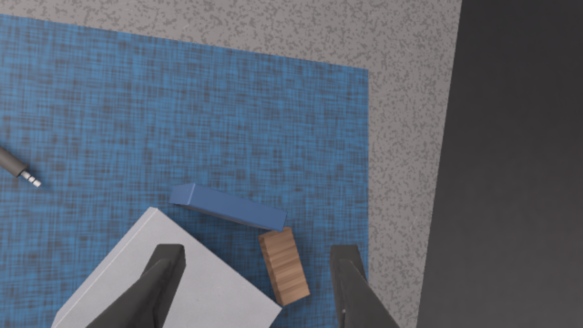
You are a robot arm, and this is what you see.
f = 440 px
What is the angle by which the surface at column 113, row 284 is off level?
0°
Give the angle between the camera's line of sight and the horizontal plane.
67°
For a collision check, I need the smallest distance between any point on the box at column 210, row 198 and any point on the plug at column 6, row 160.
84 millimetres
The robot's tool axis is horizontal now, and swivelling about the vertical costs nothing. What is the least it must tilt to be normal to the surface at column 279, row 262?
90°
